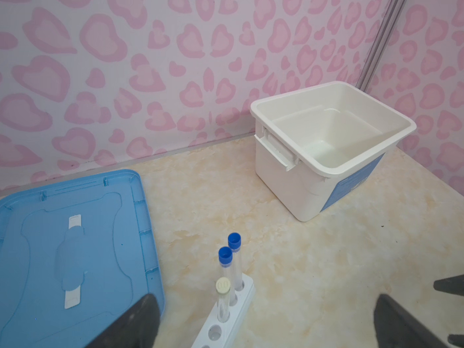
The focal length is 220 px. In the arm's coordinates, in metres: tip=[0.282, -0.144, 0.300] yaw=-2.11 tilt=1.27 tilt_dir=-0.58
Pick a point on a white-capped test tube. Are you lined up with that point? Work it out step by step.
White-capped test tube: pixel (222, 284)
Spot straight below the gripper: below the image
Gap right in the image ≈ -0.022 m
Gap up in the image ≈ 0.062 m
Image right, in the arm's axes = (cos(yaw), sin(yaw)) = (cos(-2.11), sin(-2.11)) = (-0.513, -0.858)
Image up, in the arm's axes = (-sin(yaw), cos(yaw)) = (0.858, -0.513)
Move = gap right × image right + gap up × image up = -0.022 × (-0.513, -0.858) + 0.062 × (0.858, -0.513) = (0.064, -0.013) m
New position = tip + move = (0.282, -0.144) + (0.064, -0.013) = (0.346, -0.157) m
Length of the move = √(0.064² + (-0.013)²) = 0.065 m
Lined up (within 0.02 m)? 0.065 ≥ 0.02, so no
